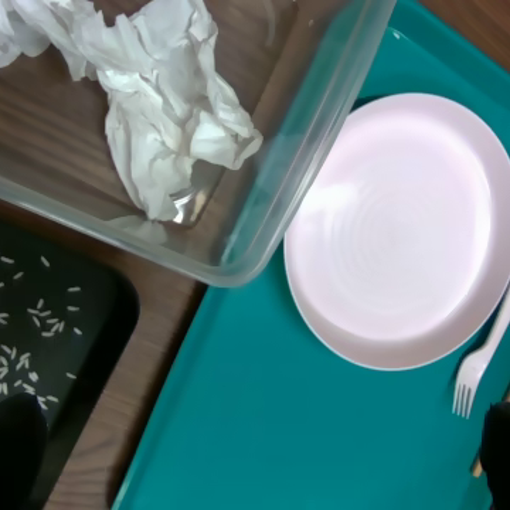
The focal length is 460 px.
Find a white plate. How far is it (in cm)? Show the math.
Location: (403, 235)
Edge pixels: (344, 356), (474, 114)
Span in pixels = √((474 − 344)² + (356 − 114)²) = 275 px
True span ≈ 18.7 cm
Depth = focal length × true span / span in pixels = 460 × 18.7 / 275 = 31.3 cm
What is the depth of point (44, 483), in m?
0.276
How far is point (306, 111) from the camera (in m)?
0.213
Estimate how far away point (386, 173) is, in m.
0.314
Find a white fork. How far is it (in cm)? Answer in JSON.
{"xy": [476, 363], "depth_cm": 36.3}
